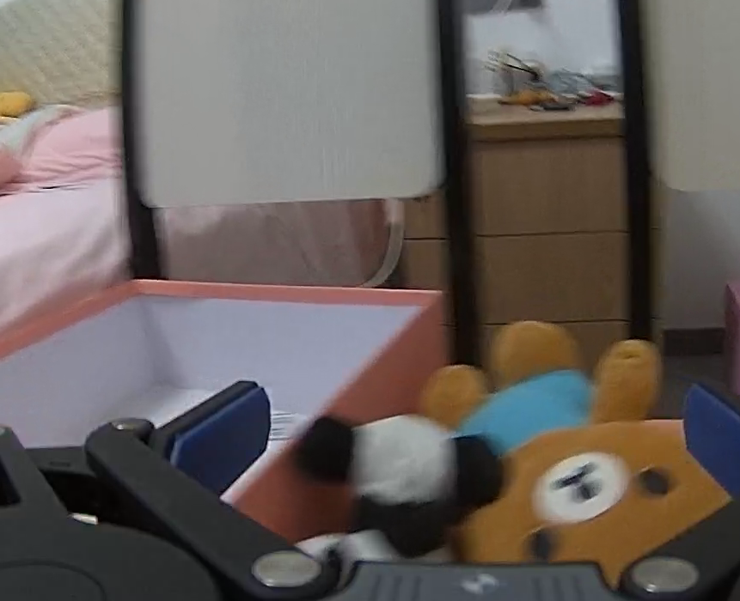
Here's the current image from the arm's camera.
- please estimate depth for the point at (339, 423)
- 28.0cm.
- Let me check the distance from the point at (215, 51) to the point at (339, 423).
- 38.9cm.
- What distance is the point at (588, 75) from the camera at?
- 121.4cm.
